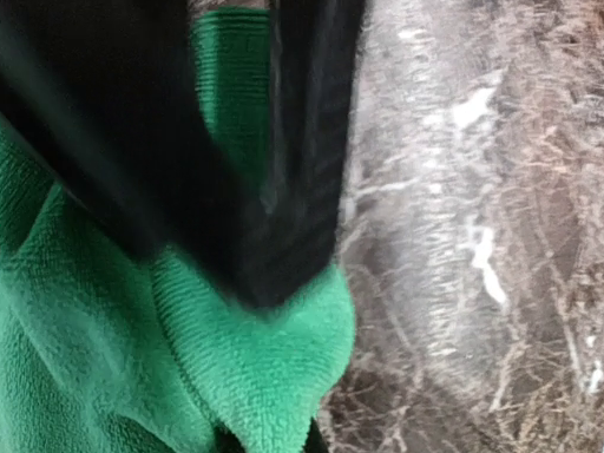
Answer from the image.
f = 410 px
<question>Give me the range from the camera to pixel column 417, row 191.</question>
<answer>11.5 centimetres.</answer>
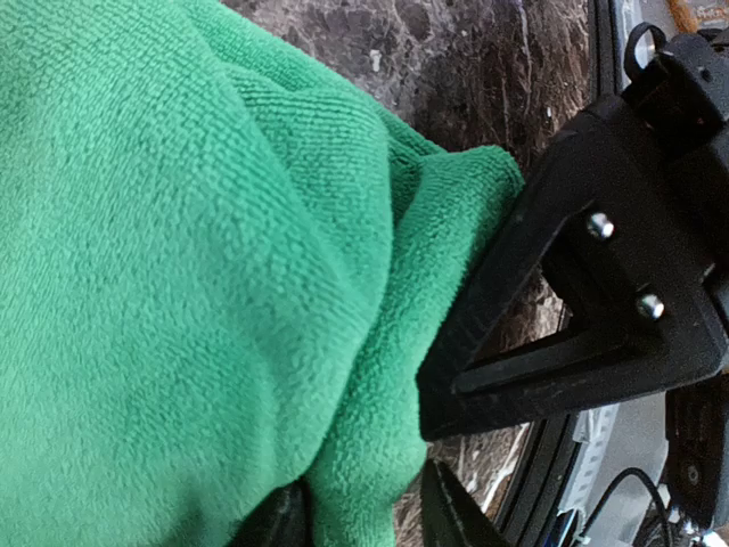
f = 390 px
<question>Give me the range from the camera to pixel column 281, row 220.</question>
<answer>6.7 centimetres.</answer>
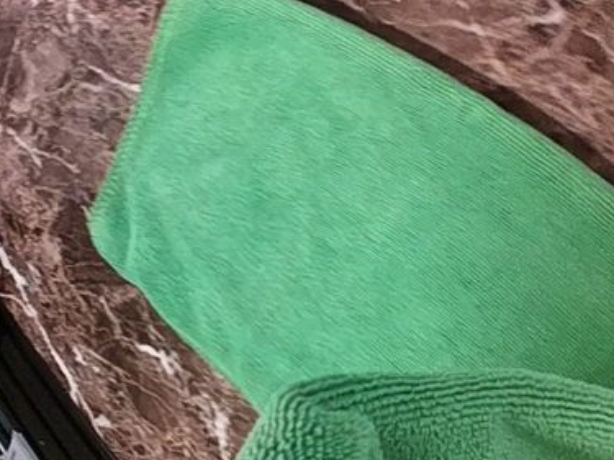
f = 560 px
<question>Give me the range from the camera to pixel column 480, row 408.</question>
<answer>10.5 centimetres.</answer>
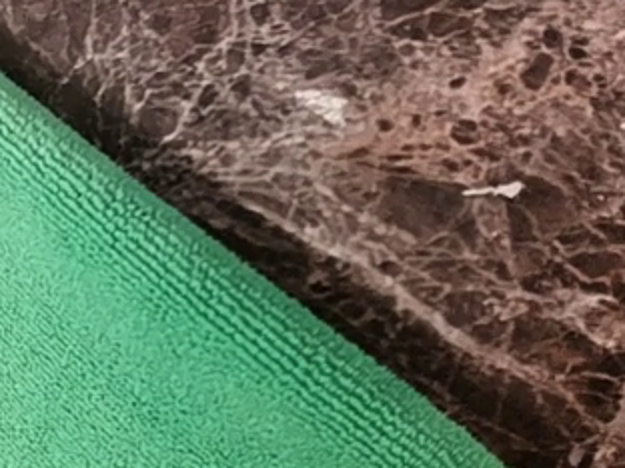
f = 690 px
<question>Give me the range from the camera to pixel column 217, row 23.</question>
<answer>11.1 centimetres.</answer>
